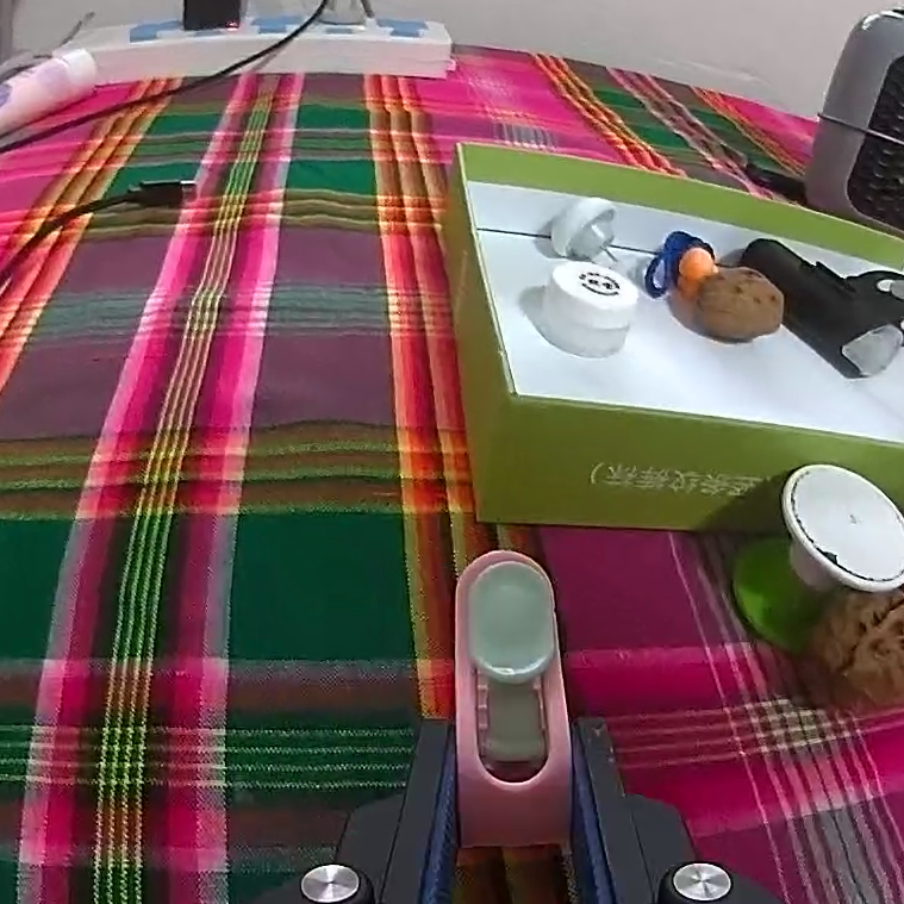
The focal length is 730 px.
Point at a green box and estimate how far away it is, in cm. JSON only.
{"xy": [600, 447], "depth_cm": 14.7}
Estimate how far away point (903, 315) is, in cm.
25.1
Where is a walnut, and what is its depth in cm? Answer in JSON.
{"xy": [878, 646], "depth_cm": 13.3}
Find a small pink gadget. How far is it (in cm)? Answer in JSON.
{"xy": [513, 721], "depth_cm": 11.4}
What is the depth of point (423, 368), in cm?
19.5
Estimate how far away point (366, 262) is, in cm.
22.7
